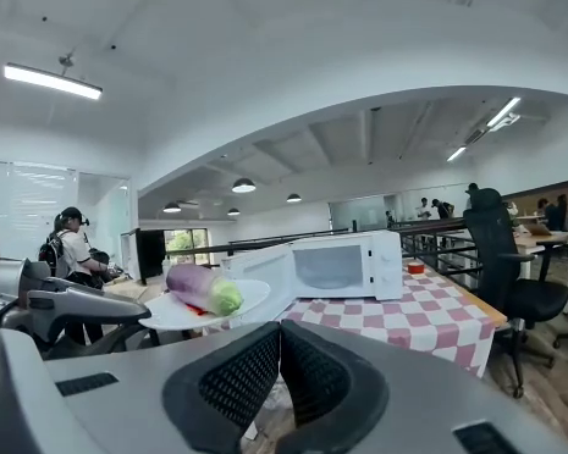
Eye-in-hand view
| depth of the surface at [310, 97] | 1.60 meters |
| distant one of the surface at [304, 87], the microwave at [340, 265] | The surface at [304, 87] |
| the surface at [312, 111] to the microwave at [340, 265] dist | 1.53 meters |
